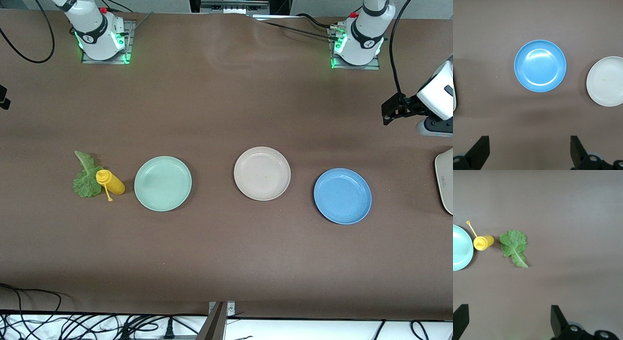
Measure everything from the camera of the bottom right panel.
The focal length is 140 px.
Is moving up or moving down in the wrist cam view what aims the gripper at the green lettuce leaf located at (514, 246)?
Up.
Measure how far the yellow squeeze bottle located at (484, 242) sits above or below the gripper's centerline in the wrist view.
7.4 cm up.
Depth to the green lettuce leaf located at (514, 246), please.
58.9 cm.
